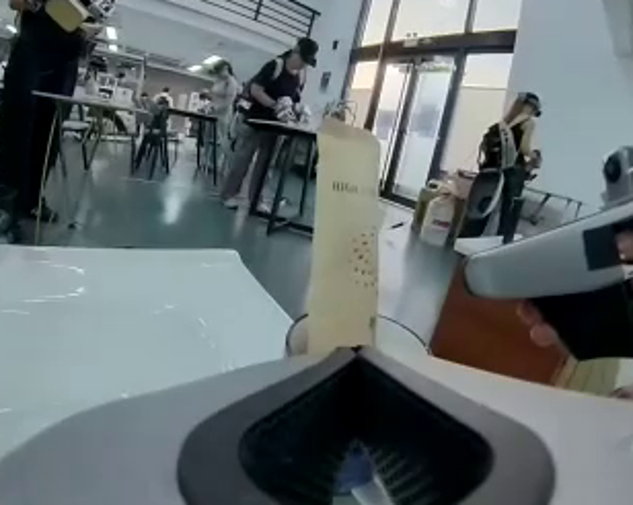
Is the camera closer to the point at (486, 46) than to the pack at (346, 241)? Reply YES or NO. NO
